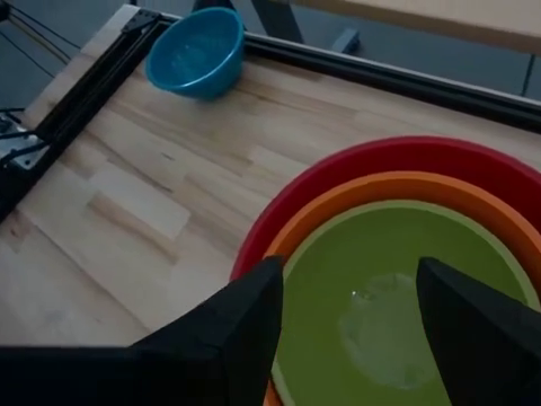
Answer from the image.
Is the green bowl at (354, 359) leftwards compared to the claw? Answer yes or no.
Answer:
No
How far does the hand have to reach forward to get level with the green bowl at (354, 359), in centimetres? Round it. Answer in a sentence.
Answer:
Along the tool axis, the green bowl at (354, 359) sits beyond the tool tip by 14 centimetres.
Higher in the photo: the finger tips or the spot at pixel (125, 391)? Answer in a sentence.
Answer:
The finger tips are higher in the photo.
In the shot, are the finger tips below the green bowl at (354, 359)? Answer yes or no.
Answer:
No.
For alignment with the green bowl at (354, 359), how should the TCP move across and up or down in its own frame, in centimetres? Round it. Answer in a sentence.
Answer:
Aligning the claw with the green bowl at (354, 359) in the end effector's frame takes 2 centimetres to the right and 16 centimetres down.
